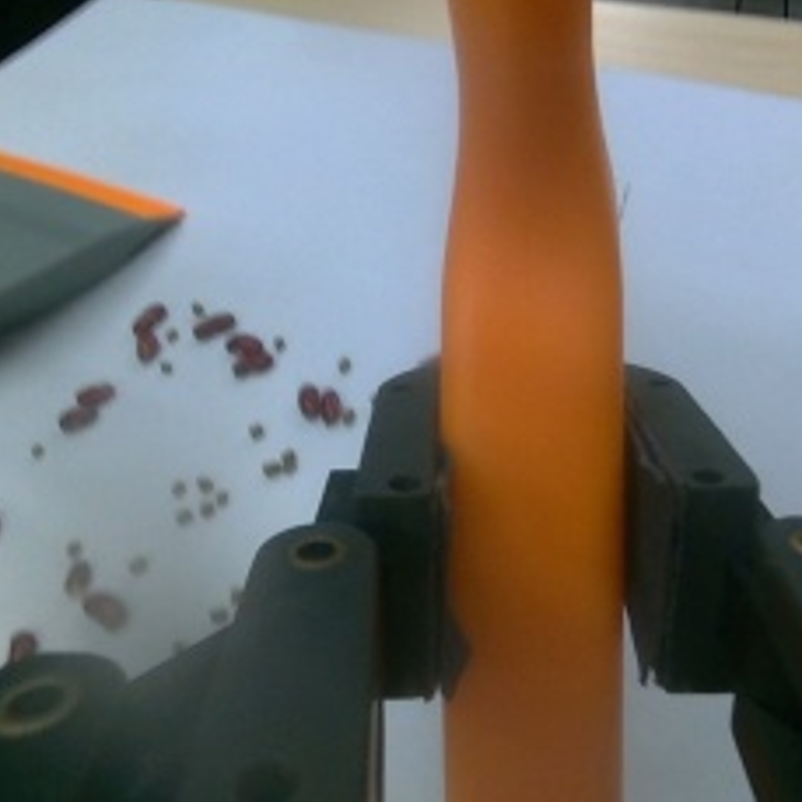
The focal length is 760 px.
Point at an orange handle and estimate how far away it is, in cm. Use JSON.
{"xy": [530, 351], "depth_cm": 8.8}
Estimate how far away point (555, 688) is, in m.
0.09
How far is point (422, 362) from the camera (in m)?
0.28
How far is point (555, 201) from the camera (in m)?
0.09
